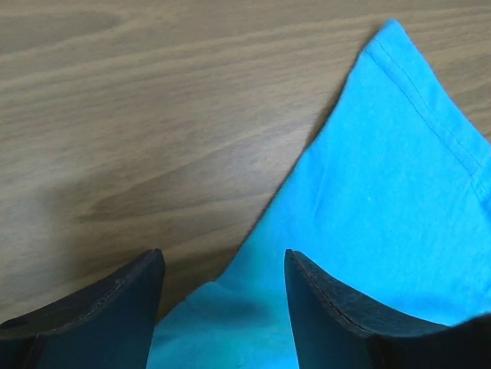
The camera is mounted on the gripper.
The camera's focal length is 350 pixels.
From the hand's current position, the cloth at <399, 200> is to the right.
